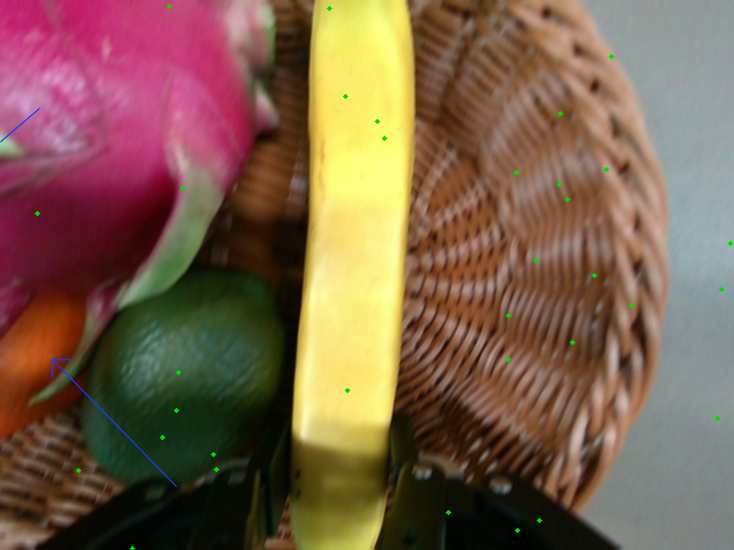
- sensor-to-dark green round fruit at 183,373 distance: 14.5 cm.
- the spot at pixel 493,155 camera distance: 16.6 cm.
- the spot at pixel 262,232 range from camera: 18.6 cm.
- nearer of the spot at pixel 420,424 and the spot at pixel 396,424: The spot at pixel 396,424.
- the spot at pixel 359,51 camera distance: 12.9 cm.
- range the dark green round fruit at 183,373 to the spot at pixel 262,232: 6.7 cm.
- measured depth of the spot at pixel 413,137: 13.7 cm.
